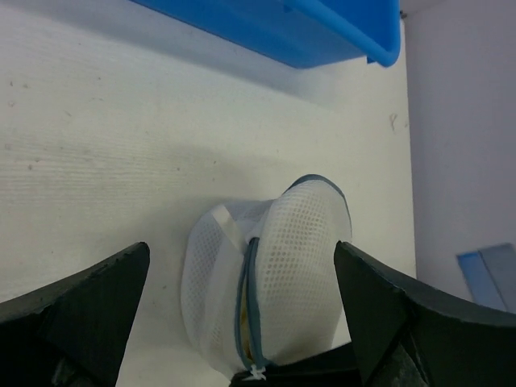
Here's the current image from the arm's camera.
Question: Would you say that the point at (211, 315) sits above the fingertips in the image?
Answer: No.

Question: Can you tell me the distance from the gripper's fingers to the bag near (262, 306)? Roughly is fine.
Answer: Approximately 6 centimeters.

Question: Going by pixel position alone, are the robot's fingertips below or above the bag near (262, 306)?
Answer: Above.

